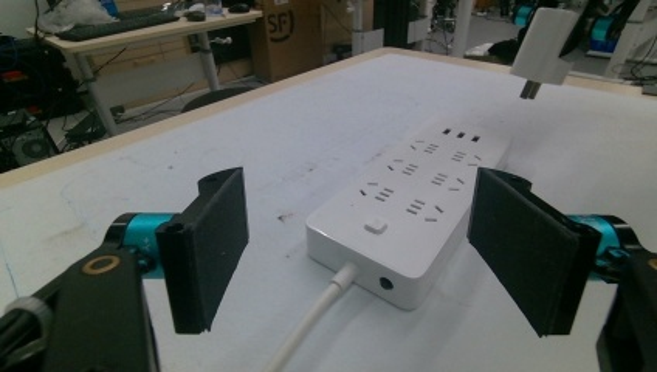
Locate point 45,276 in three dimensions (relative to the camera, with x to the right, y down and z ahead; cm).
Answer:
(-20.2, 6.5, 23.8)

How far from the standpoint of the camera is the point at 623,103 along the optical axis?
1.466ft

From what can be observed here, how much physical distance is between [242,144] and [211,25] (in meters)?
1.226

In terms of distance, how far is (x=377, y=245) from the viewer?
0.682 ft

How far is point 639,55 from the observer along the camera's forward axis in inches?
90.86

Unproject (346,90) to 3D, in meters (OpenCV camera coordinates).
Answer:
(0.027, -0.148, 0.523)

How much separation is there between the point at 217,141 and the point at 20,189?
0.195m

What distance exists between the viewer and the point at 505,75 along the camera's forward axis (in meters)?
0.558

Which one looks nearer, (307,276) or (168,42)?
(307,276)

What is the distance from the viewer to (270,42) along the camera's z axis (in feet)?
8.276

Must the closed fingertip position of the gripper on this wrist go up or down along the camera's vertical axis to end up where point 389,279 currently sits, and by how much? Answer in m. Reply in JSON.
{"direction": "down", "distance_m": 0.053}

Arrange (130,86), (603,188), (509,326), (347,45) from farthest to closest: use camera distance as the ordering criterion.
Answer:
(347,45) → (130,86) → (603,188) → (509,326)

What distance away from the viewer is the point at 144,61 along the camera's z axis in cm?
216.7

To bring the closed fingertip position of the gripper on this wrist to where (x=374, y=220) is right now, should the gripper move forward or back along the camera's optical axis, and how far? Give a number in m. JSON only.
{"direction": "forward", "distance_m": 0.112}

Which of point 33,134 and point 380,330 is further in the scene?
point 33,134

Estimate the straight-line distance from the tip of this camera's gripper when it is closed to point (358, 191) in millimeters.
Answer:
144

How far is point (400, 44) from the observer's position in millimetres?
1517

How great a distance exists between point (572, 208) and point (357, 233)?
0.192 metres

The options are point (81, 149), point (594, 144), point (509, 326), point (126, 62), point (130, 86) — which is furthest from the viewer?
point (126, 62)

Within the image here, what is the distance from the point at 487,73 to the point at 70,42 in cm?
132.1

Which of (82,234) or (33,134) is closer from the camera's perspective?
(82,234)

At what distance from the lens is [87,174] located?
35.0 cm

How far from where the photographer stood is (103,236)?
26.9cm

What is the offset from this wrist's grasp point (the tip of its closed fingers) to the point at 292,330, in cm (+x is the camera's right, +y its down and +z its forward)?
(-3.1, 8.2, 8.3)

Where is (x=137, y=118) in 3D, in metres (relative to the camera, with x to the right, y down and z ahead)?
(-1.253, -0.440, 2.185)

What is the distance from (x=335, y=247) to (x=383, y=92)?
0.357m

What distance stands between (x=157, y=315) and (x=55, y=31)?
1.512 meters
